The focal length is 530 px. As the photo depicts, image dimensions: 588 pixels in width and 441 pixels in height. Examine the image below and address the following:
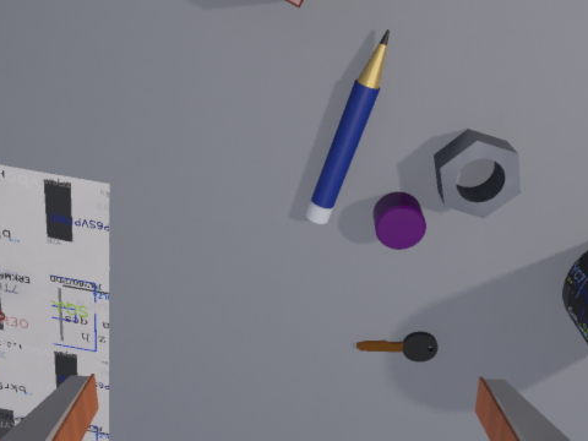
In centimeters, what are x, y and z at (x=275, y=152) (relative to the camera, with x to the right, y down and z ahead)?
(-1.1, -3.8, 29.9)

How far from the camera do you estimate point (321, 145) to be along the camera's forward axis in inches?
11.65

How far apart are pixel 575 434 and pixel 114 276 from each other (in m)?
0.34

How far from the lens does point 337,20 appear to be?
0.872ft

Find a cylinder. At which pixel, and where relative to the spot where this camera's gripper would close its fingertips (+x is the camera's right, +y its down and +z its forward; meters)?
(398, 221), offset (0.059, -0.049, 0.138)

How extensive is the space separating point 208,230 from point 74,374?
164mm

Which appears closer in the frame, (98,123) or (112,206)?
(98,123)

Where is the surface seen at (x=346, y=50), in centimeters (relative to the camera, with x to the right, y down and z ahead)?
(2.6, -8.6, 27.2)

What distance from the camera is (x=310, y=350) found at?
36.3 cm

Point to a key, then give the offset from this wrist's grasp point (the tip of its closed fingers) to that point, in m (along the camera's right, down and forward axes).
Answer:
(408, 346), offset (0.077, 0.033, 0.198)

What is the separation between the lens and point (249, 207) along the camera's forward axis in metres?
0.32

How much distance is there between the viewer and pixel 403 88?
27.9 cm

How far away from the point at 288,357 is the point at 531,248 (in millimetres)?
170

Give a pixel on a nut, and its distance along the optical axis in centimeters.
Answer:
[485, 191], 29.1 centimeters

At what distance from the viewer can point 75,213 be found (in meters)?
0.33

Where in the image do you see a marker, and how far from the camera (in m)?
[347,136], 0.279 m

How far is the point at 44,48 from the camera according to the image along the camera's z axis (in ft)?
0.92

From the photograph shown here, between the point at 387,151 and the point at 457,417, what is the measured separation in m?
0.21

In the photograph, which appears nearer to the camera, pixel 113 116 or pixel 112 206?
pixel 113 116

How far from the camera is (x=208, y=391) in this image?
0.39 metres
